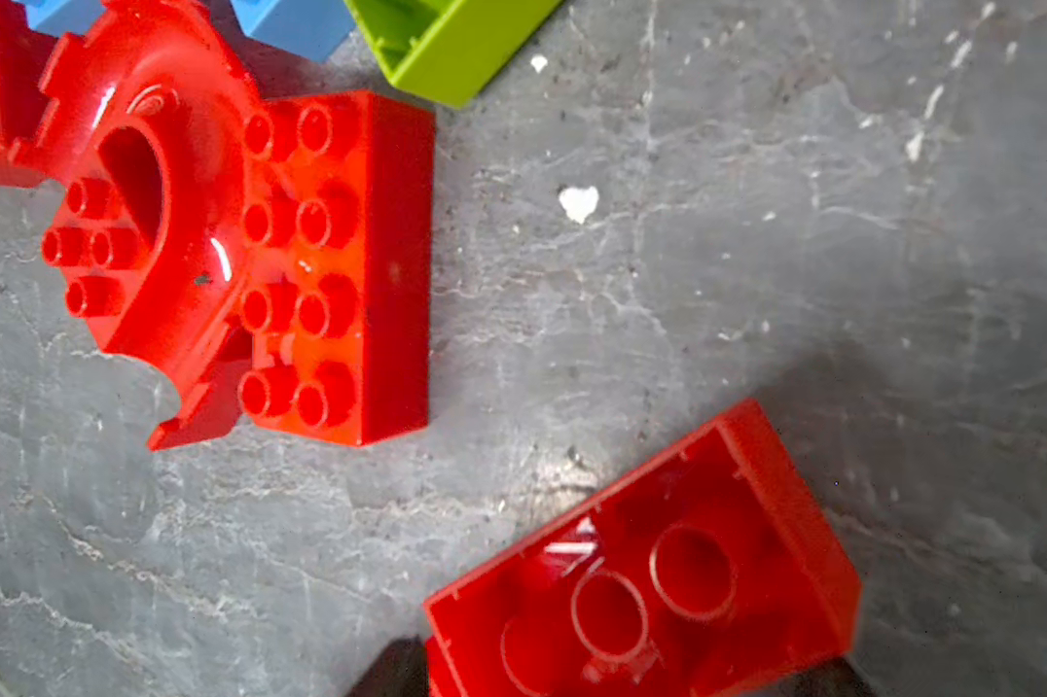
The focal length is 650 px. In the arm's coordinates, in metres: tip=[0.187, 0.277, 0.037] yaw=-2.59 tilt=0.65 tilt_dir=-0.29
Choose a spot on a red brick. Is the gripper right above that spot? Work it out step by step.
Red brick: pixel (639, 594)
Going straight down, the gripper lands at: (611, 668)
Offset right in the image ~ 0.004 m
Offset up in the image ~ 0.010 m
Image right, in the arm's axes = (cos(yaw), sin(yaw)) = (cos(-2.59), sin(-2.59)) = (-0.852, -0.524)
Image up, in the arm's axes = (-sin(yaw), cos(yaw)) = (0.524, -0.852)
Move = offset right * image right + offset up * image up = 0.004 * (-0.852, -0.524) + 0.010 * (0.524, -0.852) = (0.002, -0.011) m
New position = tip + move = (0.187, 0.277) + (0.002, -0.011) = (0.189, 0.266) m
Length of the move = sqrt(0.002**2 + (-0.011)**2) = 0.011 m
Lined up (within 0.02 m)? 0.011 < 0.02, so yes
